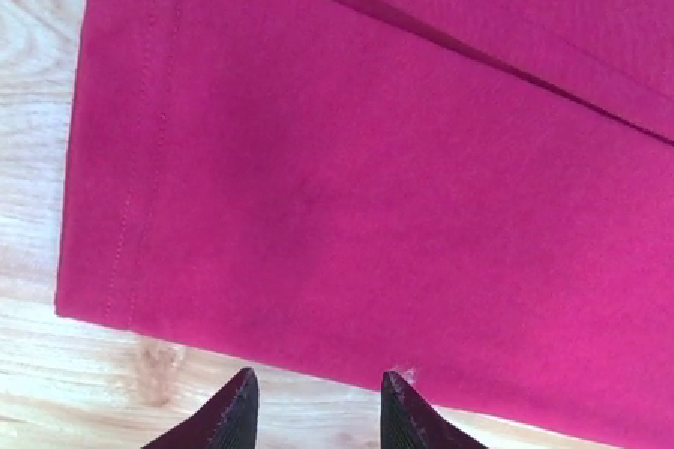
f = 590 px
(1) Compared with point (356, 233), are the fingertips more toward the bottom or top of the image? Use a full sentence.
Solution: The fingertips are nearer the bottom of the image than point (356, 233).
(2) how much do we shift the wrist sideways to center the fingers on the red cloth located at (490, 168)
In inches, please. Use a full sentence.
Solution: The arm's lateral step to align the jaws with the red cloth located at (490, 168) is 2 inches right.
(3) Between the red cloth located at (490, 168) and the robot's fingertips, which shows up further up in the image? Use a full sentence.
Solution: In the image, the red cloth located at (490, 168) appears further up.
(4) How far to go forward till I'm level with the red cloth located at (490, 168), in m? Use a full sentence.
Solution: In the gripper's forward direction, the gap from the tips to the red cloth located at (490, 168) measures 0.07 metres.
